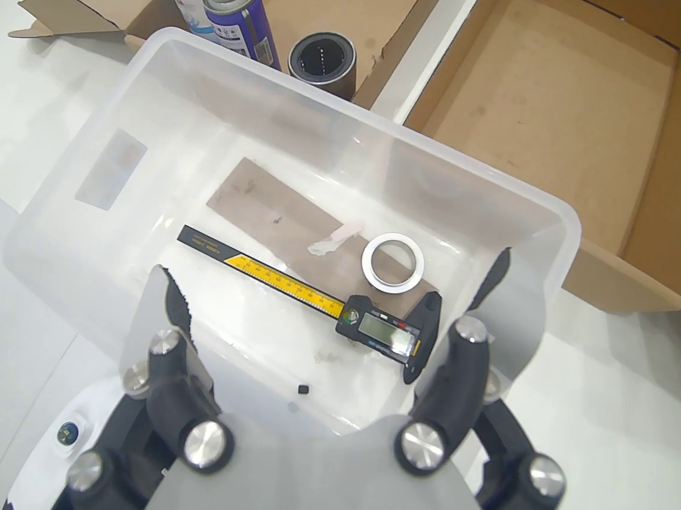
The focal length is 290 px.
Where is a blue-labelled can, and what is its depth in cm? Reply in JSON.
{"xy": [237, 14], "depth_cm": 19.8}
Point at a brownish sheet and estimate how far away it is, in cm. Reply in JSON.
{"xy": [252, 200], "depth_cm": 26.3}
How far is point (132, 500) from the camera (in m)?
0.058
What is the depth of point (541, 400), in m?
0.212
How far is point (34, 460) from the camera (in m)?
0.235
